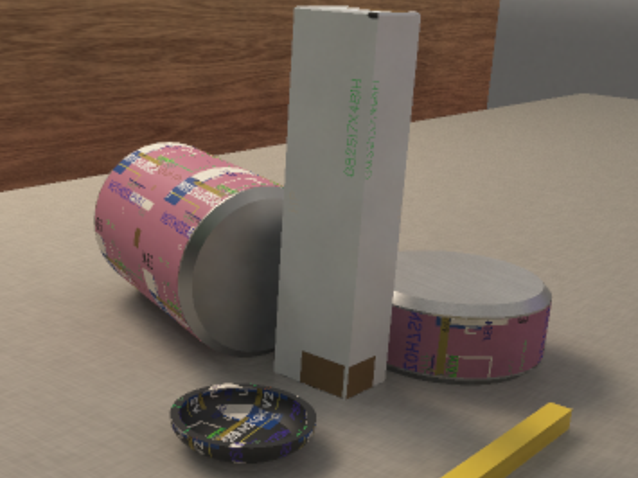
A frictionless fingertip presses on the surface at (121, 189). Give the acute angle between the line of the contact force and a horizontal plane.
33 degrees
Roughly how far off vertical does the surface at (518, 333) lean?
0 degrees
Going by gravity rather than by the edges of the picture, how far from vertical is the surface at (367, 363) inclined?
0 degrees
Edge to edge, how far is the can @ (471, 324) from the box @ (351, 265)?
0.008 m
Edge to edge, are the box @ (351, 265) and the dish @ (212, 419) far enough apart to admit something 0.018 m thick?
Yep
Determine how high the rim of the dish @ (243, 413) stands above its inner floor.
0.008 m
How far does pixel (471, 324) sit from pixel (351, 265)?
0.060 m
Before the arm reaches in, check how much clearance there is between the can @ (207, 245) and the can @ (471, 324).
0.009 m
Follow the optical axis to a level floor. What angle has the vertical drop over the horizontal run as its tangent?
15 degrees
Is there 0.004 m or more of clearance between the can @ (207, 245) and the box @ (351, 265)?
Yep
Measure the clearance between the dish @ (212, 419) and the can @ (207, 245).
0.040 m
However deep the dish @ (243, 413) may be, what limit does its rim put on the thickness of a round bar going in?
0.045 m
